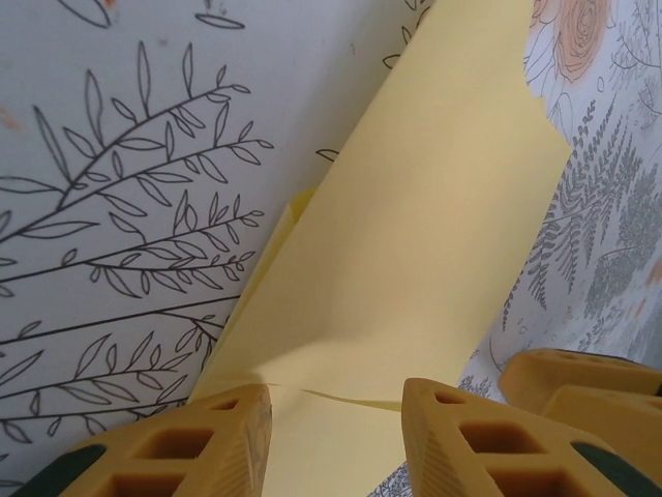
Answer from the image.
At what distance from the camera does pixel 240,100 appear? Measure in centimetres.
6.8 cm
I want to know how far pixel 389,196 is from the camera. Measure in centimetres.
9.9 cm
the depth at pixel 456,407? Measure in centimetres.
7.5 cm
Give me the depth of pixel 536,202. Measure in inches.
6.1 in
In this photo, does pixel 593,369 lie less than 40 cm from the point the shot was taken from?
yep
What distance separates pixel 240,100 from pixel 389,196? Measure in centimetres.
4.5 cm
